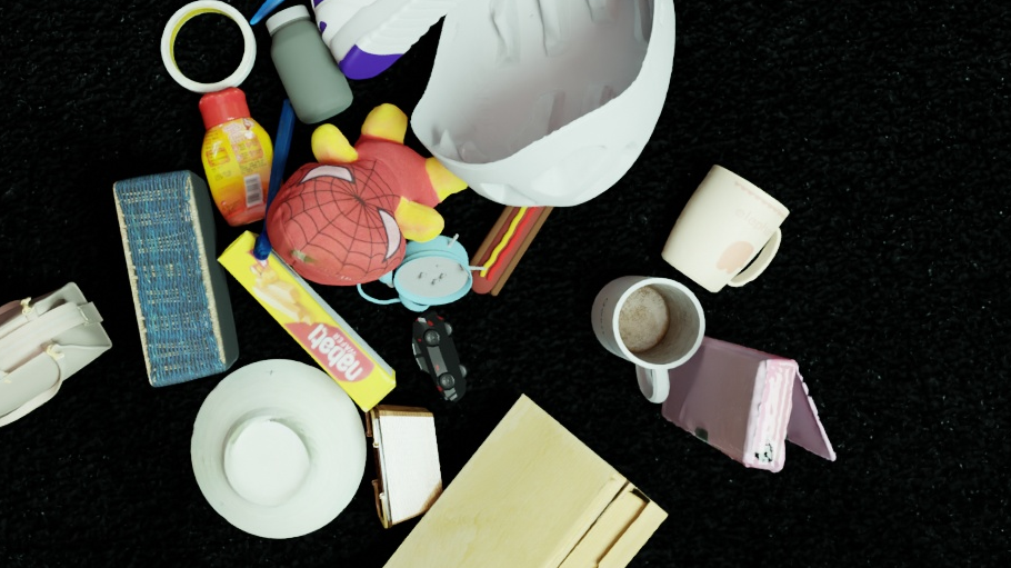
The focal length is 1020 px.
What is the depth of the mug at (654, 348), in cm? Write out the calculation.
Edge pixels: (653, 277), (653, 403)
True size ~ 12.1 cm
Size in pixels = 403 - 277 = 126 px
Depth = focal length * true size / size in pixels = 1020 * 12.1 / 126 = 98.0 cm
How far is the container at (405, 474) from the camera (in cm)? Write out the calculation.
Edge pixels: (383, 404), (398, 524)
True size ~ 11.7 cm
Size in pixels = sqrt((398 - 383)**2 + (524 - 404)**2) = 121 px
Depth = focal length * true size / size in pixels = 1020 * 11.7 / 121 = 98.6 cm
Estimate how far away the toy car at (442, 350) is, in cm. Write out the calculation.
Edge pixels: (423, 312), (453, 401)
True size ~ 9.2 cm
Size in pixels = sqrt((453 - 423)**2 + (401 - 312)**2) = 94 px
Depth = focal length * true size / size in pixels = 1020 * 9.2 / 94 = 99.8 cm
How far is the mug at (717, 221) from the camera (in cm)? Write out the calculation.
Edge pixels: (760, 188), (697, 284)
True size ~ 11.2 cm
Size in pixels = sqrt((760 - 697)**2 + (284 - 188)**2) = 115 px
Depth = focal length * true size / size in pixels = 1020 * 11.2 / 115 = 99.3 cm
